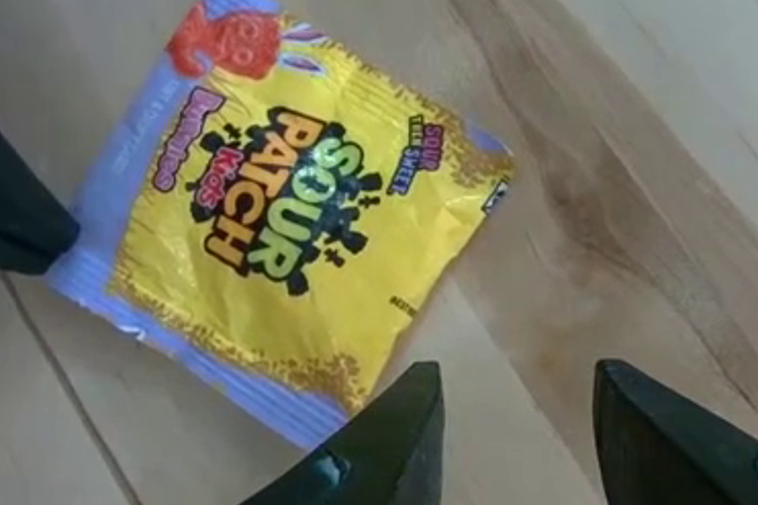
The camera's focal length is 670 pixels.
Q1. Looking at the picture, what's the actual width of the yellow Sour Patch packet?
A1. Roughly 70 millimeters

